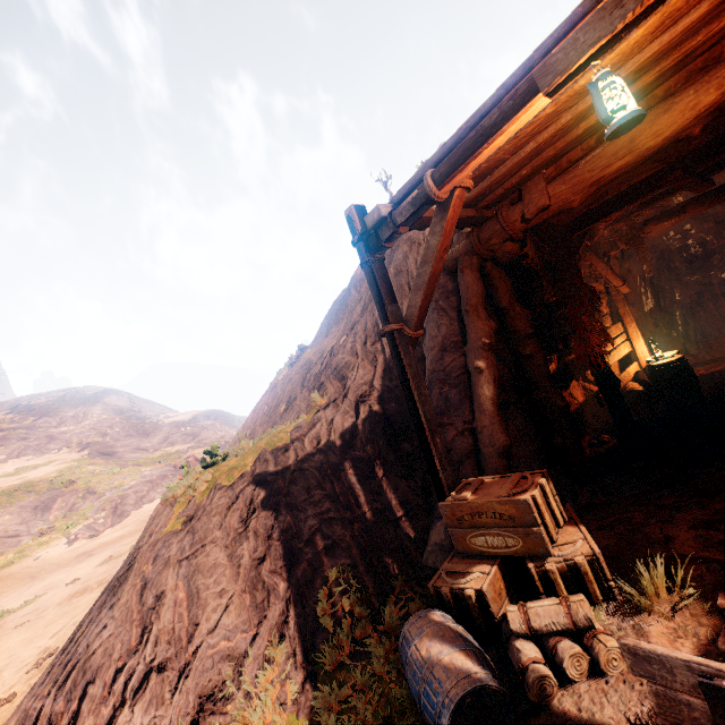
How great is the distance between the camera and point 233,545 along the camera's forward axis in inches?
203

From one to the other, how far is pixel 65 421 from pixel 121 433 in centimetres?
1122

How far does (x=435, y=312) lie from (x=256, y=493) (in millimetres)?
4307

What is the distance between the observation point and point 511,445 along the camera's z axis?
15.9 feet

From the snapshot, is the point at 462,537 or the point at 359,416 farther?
the point at 359,416

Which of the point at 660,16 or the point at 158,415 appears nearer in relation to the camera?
the point at 660,16

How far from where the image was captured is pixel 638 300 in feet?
35.8

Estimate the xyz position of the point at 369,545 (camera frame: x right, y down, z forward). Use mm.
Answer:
(104, 2592, 5137)

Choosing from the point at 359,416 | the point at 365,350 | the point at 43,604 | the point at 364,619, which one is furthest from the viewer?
the point at 43,604

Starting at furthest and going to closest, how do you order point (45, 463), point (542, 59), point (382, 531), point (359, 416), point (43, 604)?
point (45, 463), point (43, 604), point (359, 416), point (382, 531), point (542, 59)

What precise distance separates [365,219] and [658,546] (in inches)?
186

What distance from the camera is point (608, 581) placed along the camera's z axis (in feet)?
11.0

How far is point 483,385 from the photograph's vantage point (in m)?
5.16

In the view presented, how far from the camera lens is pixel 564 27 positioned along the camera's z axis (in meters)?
2.61

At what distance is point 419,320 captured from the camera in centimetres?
441

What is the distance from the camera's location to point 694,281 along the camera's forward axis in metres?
14.3

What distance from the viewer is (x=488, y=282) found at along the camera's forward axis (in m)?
6.07

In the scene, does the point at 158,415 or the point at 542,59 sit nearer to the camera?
the point at 542,59

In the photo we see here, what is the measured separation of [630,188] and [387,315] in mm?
5181

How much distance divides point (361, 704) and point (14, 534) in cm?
3503

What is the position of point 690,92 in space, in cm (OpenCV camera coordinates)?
(329, -271, 363)

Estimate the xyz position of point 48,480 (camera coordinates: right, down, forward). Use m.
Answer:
(-29.95, 11.28, 34.53)

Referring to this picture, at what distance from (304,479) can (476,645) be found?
3.48 meters
